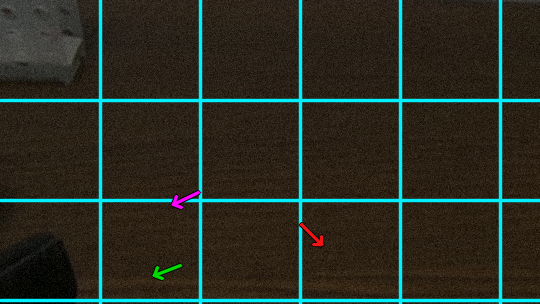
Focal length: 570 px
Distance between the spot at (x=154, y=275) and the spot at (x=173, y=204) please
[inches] around 2.1 inches
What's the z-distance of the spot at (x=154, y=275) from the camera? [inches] around 12.5 inches
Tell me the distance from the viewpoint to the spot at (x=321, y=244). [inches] around 13.1 inches
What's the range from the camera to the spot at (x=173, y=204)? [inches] around 14.2 inches
